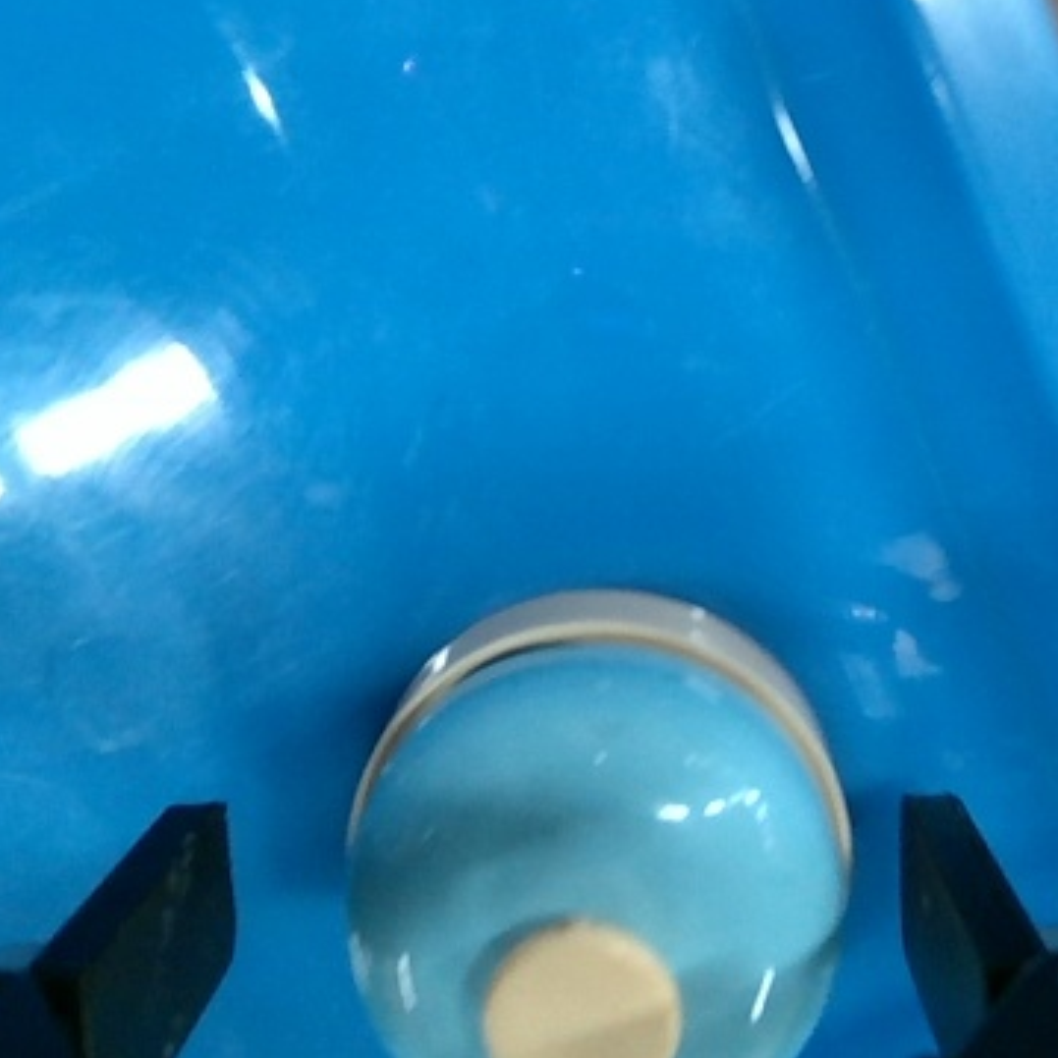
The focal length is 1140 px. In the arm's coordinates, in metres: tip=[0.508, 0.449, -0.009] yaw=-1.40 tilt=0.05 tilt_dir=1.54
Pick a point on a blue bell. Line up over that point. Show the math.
Blue bell: pixel (590, 876)
Going straight down, the gripper lands at: (565, 820)
Offset right in the image ≈ 0.007 m
Offset up in the image ≈ 0.013 m (as if seen from straight overhead; perspective puts the point's pixel below the landing spot)
Image right, in the arm's axes = (cos(yaw), sin(yaw)) = (cos(-1.40), sin(-1.40)) = (0.170, -0.985)
Image up, in the arm's axes = (-sin(yaw), cos(yaw)) = (0.985, 0.170)
Move = offset right * image right + offset up * image up = 0.007 * (0.170, -0.985) + 0.013 * (0.985, 0.170) = (0.014, -0.005) m
Goal = tip + move = (0.508, 0.449) + (0.014, -0.005) = (0.522, 0.444) m
Distance to move = sqrt(0.014^2 + (-0.005)^2) = 0.015 m
Already lined up (within 0.02 m)? 0.015 < 0.02, so yes
